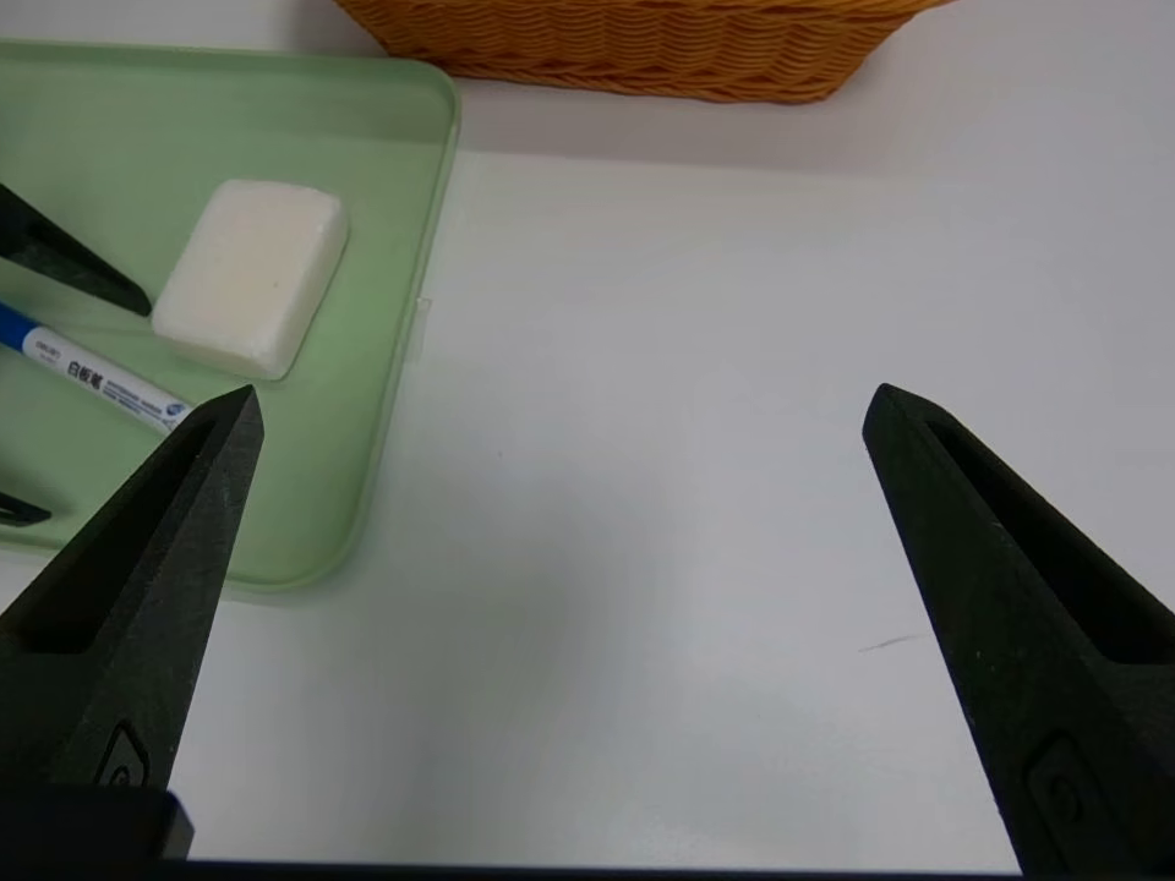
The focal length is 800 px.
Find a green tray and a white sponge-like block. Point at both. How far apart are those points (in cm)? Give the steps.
Green tray: pixel (113, 130), depth ~ 40.8 cm
White sponge-like block: pixel (266, 246), depth ~ 33.6 cm
Offset across the image ~ 12.8 cm
Depth offset = 40.8 - 33.6 = 7.2 cm
Straight-line distance = sqrt(offset across the image**2 + depth offset**2) = sqrt(12.8**2 + 7.2**2) = 14.7 cm
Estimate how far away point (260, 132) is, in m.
0.40
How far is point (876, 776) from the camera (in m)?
0.26
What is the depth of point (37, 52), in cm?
42.9
